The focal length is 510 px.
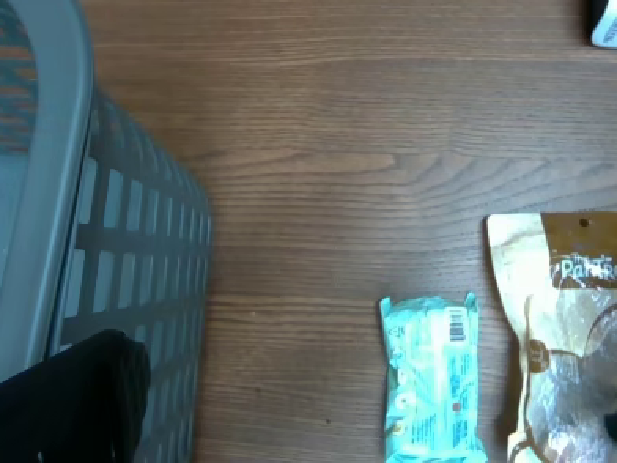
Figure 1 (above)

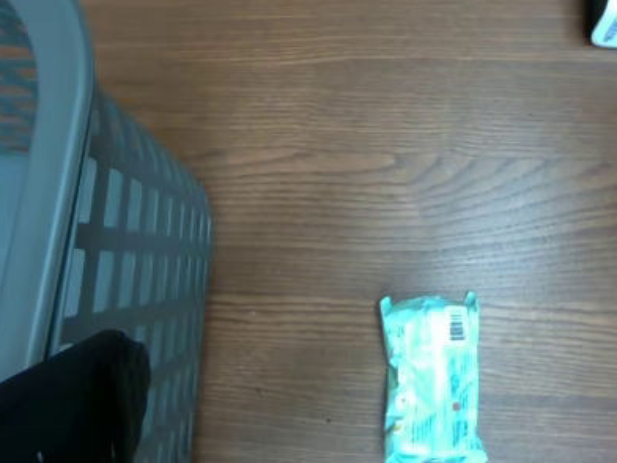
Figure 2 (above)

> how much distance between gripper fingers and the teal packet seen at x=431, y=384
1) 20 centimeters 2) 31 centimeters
2) 31 centimeters
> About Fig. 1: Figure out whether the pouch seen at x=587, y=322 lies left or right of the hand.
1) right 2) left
1) right
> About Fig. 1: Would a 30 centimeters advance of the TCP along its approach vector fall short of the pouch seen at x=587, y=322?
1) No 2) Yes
1) No
